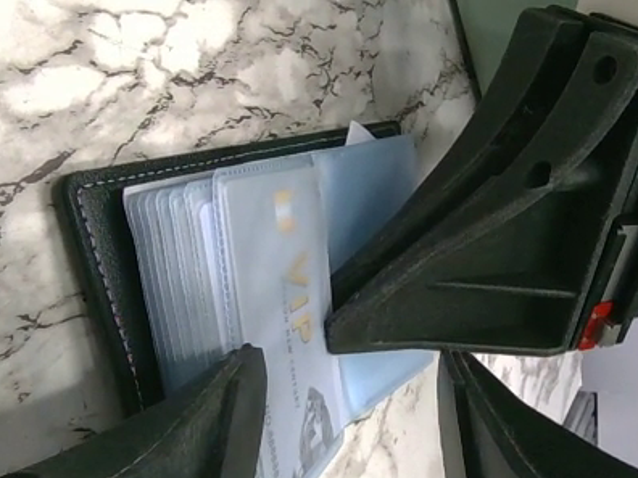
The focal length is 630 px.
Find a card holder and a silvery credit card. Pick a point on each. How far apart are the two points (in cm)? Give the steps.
Card holder: pixel (87, 197), depth ≈ 13.0 cm
Silvery credit card: pixel (269, 211), depth ≈ 16.3 cm
Gap in the image plane ≈ 3.2 cm
Depth gap = 16.3 - 13.0 = 3.3 cm
Total distance = sqrt(gap in the image plane^2 + depth gap^2) = sqrt(3.2^2 + 3.3^2) = 4.6 cm
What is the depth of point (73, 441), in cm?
13.5
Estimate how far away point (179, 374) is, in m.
0.146
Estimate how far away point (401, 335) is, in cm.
20.1
